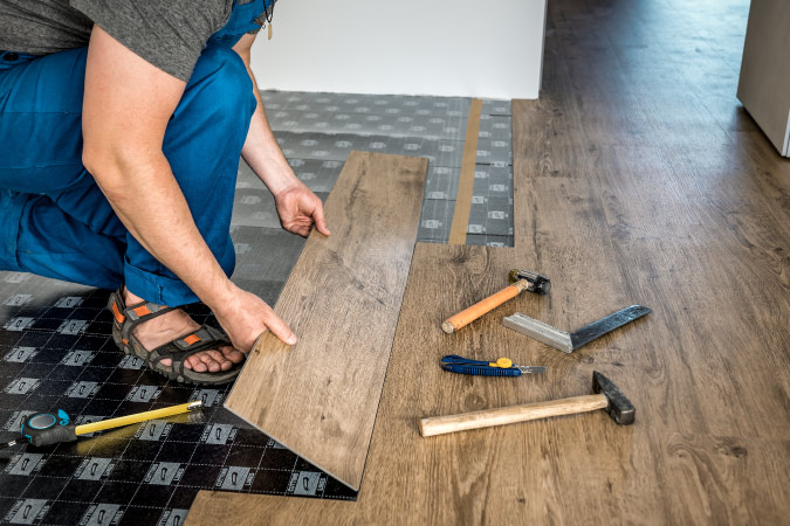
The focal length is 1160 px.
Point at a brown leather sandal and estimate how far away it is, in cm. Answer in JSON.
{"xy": [169, 348], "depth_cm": 203.9}
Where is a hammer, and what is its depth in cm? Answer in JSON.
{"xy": [540, 410], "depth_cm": 174.4}
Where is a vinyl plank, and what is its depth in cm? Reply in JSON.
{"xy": [337, 320], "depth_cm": 196.0}
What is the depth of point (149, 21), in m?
1.62
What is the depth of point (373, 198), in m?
2.39
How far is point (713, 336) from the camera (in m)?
1.97
